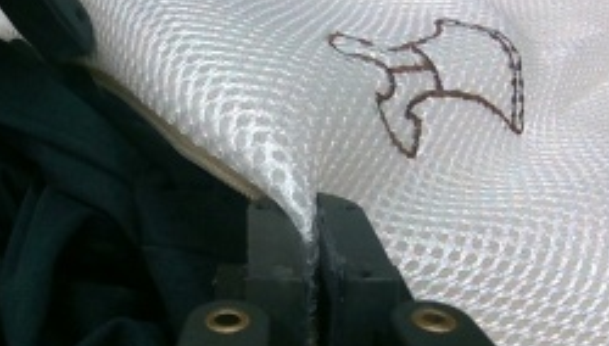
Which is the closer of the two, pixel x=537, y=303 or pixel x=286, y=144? pixel x=286, y=144
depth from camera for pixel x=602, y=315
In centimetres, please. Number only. 17.1
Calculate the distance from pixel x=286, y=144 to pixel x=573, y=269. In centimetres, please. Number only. 11.1
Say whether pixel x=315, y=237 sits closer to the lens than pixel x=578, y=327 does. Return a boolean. true
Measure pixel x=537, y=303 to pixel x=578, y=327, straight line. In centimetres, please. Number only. 1.5
